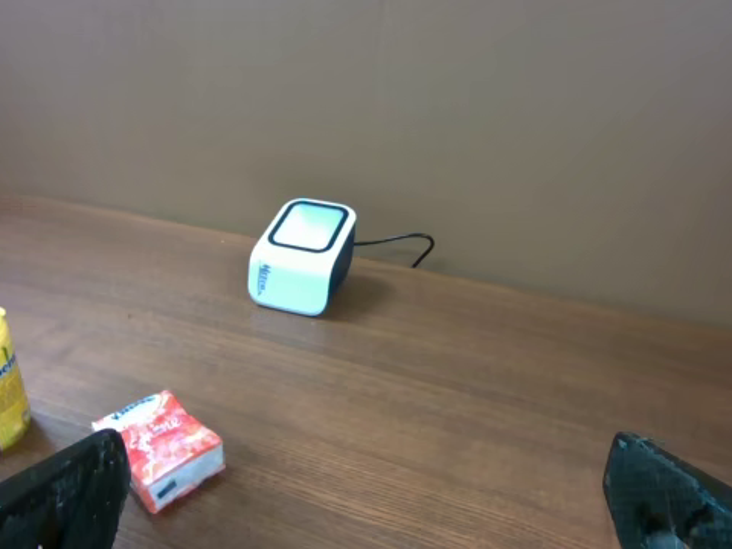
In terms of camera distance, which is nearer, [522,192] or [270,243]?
[270,243]

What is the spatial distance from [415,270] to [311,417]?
306 mm

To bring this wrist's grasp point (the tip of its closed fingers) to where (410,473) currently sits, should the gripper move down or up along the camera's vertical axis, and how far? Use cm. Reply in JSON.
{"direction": "down", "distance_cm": 10.1}

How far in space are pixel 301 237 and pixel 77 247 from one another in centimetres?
31.7

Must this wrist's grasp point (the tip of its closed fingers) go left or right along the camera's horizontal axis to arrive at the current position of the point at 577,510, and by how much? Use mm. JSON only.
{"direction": "right", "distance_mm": 137}

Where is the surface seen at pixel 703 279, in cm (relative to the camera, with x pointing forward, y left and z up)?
(55.7, -38.4, -0.6)

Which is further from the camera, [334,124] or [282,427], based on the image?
[334,124]

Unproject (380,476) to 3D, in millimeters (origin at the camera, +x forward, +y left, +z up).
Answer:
(332, -10, -136)

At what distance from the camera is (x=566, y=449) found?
1.208 feet

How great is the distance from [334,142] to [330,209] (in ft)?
0.376

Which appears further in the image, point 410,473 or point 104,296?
point 104,296

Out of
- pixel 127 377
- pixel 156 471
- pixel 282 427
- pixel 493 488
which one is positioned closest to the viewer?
pixel 156 471

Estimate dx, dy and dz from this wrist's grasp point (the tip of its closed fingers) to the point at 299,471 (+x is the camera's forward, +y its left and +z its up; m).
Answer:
(0.236, 0.044, -0.098)

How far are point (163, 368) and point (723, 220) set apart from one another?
58.4cm

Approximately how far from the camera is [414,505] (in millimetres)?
312

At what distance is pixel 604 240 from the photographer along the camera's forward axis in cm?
57.3

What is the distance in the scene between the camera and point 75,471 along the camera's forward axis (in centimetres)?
7.9

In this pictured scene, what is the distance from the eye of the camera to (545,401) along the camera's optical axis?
41.7 centimetres

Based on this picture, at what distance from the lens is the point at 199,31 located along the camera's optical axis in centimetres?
62.2

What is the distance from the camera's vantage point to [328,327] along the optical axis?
501 mm

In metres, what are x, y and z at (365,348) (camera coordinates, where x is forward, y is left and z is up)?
(0.471, 0.001, -0.070)

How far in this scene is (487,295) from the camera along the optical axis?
1.948ft

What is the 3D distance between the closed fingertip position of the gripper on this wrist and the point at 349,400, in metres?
0.313

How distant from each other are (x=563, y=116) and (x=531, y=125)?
3.4cm

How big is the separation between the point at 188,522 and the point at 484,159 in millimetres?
472

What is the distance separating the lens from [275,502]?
0.307 meters

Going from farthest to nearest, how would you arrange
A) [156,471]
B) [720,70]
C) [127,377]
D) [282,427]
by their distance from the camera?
1. [720,70]
2. [127,377]
3. [282,427]
4. [156,471]
